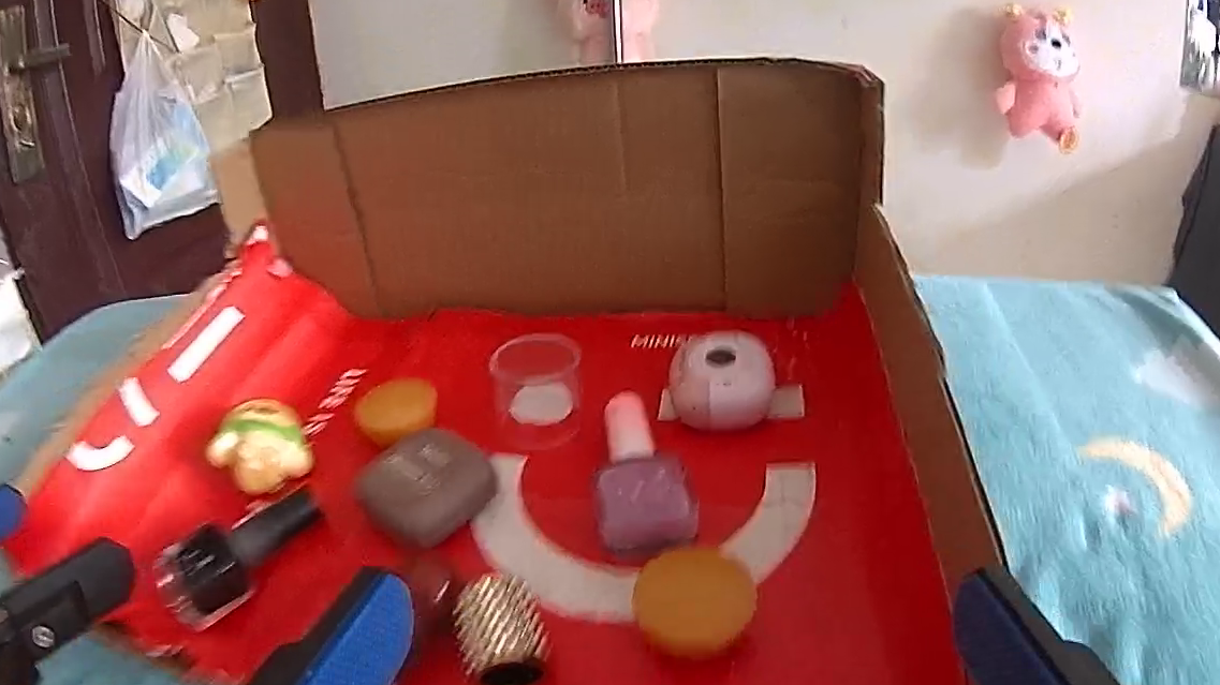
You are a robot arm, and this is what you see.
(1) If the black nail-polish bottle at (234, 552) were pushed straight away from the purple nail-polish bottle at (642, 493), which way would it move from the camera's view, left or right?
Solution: Left.
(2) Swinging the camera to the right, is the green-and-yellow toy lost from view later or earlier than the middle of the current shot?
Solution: Earlier.
